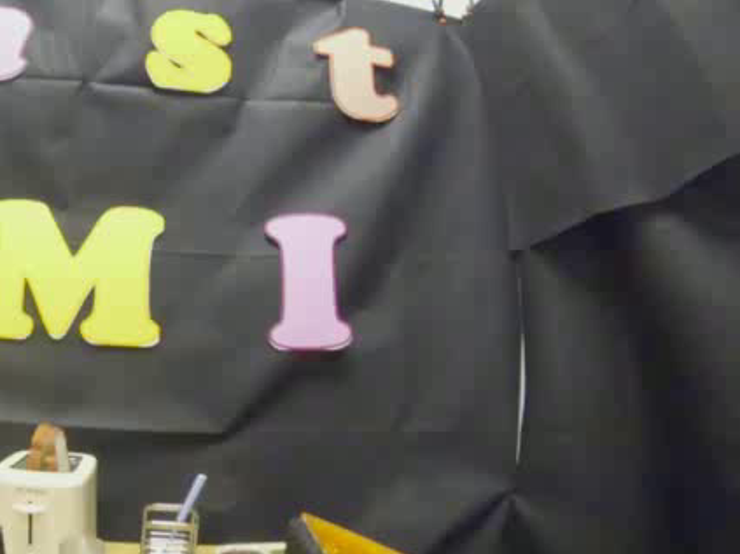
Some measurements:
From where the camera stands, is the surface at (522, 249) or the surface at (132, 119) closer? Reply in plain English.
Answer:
The surface at (132, 119), it seems.
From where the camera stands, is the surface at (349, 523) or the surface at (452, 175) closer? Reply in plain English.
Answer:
The surface at (349, 523), it seems.
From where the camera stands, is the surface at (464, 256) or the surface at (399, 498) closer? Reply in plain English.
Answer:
The surface at (399, 498), it seems.
